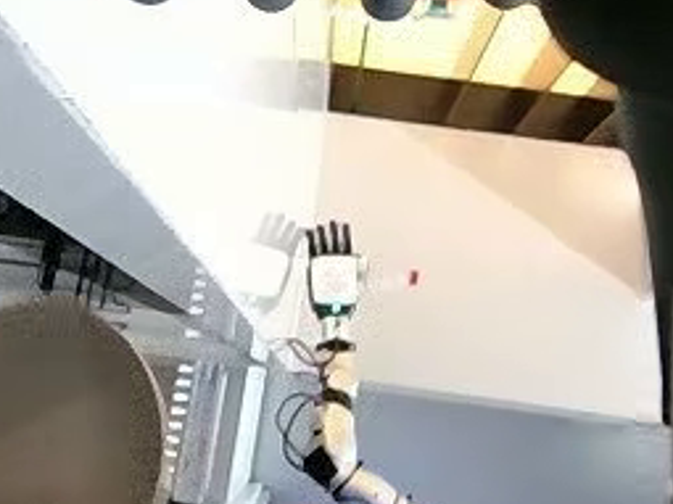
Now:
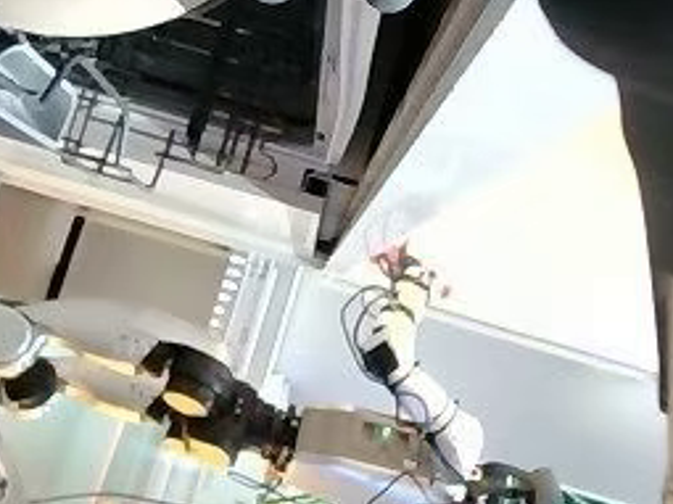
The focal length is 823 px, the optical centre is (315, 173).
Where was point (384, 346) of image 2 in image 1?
[320, 451]
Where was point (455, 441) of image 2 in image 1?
out of view
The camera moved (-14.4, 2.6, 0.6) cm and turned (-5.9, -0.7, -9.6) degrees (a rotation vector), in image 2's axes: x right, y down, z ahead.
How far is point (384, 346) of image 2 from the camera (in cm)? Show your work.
Match in image 1: (320, 451)
Lens distortion: small
Without the rotation = (320, 451) rotated by (5.9, 0.7, 9.6) degrees = (292, 358)
Disparity in x = 292 - 384 = -92 px
Pixels from centre = 292 - 315 = -23 px
Depth = (focal length * move right - pixels from centre * move ahead) / disparity = (823 * (-14.4) - (-23) * 0.6) / (-92) = (-11851.2 - (-13.8)) / (-92) = -11837.4 / (-92) = 128.7 cm
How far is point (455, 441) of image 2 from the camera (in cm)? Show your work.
Match in image 1: out of view, so can't triangulate
Depth by eye: about 129.9 cm
